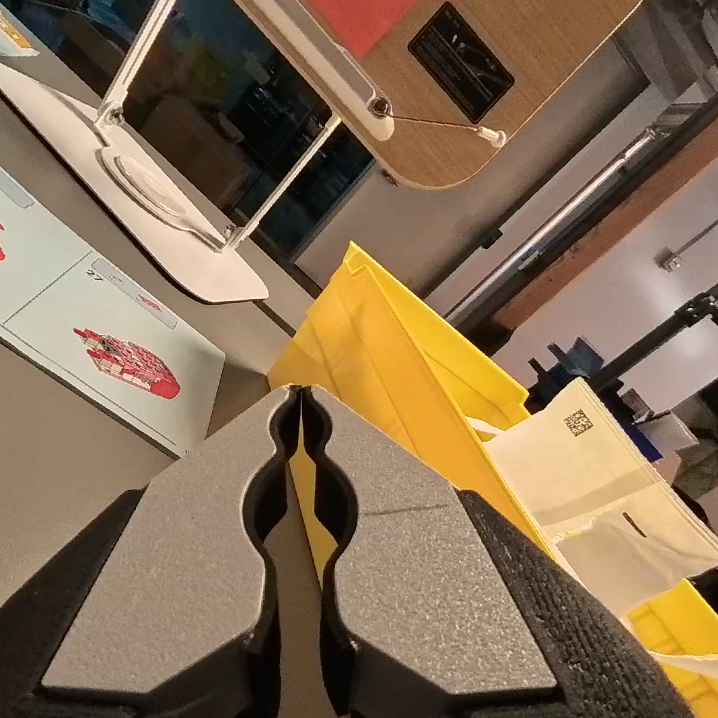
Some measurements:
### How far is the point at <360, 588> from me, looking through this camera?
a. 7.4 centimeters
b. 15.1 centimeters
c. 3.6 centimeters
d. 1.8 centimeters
a. 7.4 centimeters

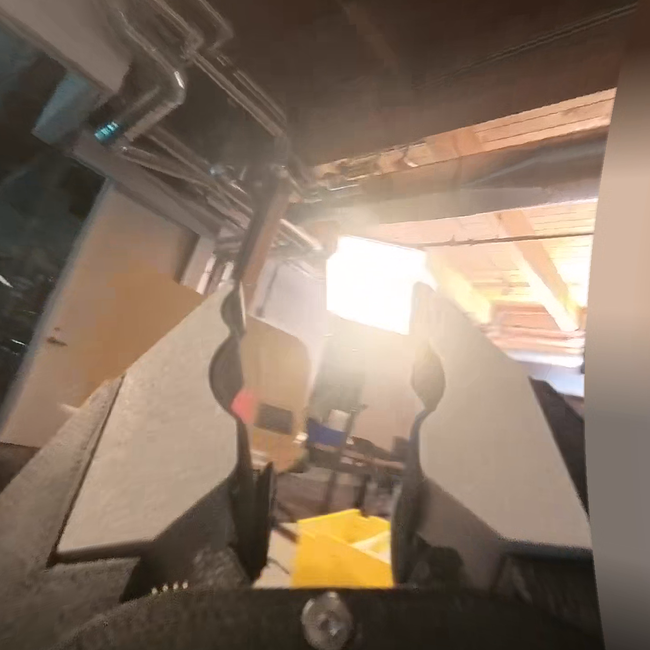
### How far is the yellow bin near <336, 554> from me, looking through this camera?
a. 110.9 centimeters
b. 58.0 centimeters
b. 58.0 centimeters

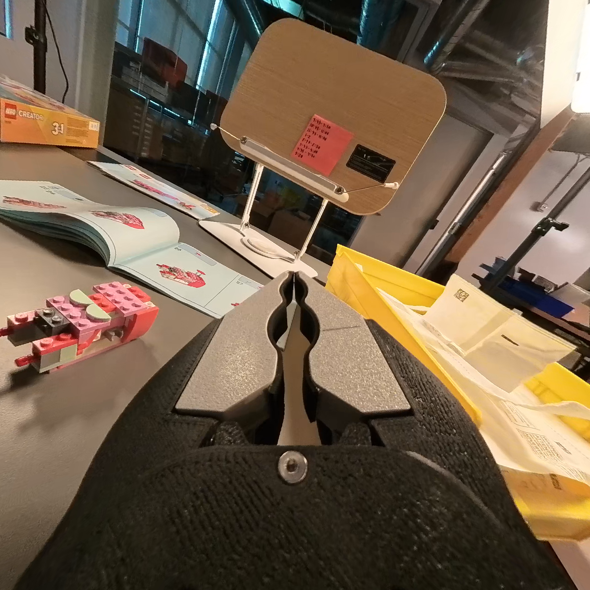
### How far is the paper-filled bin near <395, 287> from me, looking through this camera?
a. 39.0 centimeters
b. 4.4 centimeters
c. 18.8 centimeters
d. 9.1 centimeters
a. 39.0 centimeters

